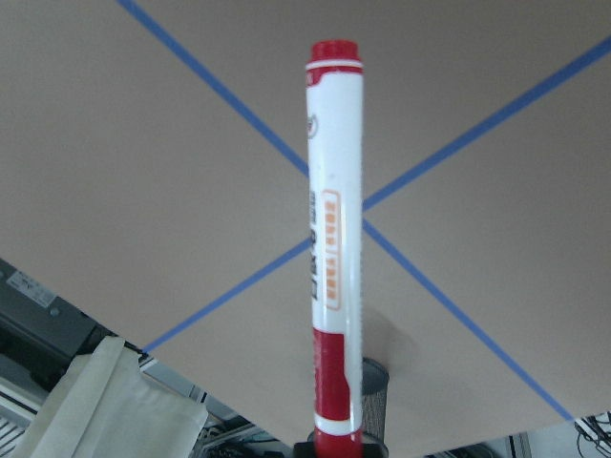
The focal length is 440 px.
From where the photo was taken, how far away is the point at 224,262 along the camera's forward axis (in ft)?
1.641

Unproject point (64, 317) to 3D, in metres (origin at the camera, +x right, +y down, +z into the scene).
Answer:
(-0.738, 0.265, 1.355)

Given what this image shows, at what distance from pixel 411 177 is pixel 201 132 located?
19.2cm

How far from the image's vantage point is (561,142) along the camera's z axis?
34.5 cm

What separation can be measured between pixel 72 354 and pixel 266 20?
1.310m

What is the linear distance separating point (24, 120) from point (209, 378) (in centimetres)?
40.4

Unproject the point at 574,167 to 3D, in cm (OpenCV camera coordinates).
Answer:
(21.6, -5.1, 35.5)

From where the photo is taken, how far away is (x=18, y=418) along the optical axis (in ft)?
3.184

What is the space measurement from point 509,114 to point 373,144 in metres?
0.106

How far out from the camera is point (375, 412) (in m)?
0.496

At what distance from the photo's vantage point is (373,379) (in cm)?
53.0

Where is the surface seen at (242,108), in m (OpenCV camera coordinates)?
(-0.053, -0.105, 0.378)

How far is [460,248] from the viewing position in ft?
1.397

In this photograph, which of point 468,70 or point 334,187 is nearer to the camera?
point 334,187

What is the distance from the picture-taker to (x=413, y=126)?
359mm

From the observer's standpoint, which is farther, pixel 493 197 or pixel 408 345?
pixel 408 345

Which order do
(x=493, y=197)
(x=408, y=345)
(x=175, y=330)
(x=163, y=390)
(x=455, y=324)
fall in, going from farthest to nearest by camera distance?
(x=163, y=390)
(x=175, y=330)
(x=408, y=345)
(x=455, y=324)
(x=493, y=197)

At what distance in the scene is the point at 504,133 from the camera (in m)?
0.348

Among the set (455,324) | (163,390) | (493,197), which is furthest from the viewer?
(163,390)

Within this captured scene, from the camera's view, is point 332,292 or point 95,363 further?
point 95,363

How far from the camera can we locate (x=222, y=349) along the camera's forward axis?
0.588 m

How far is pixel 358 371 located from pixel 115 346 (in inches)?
42.96

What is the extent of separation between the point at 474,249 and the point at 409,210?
76 mm
